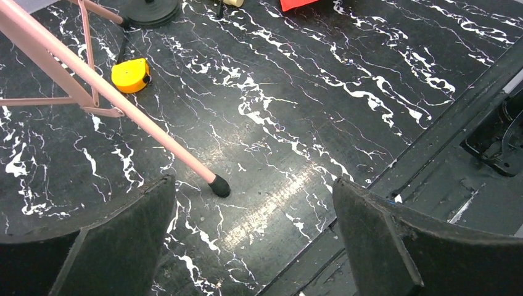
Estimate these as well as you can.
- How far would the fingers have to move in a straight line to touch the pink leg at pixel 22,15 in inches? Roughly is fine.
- Approximately 10 inches
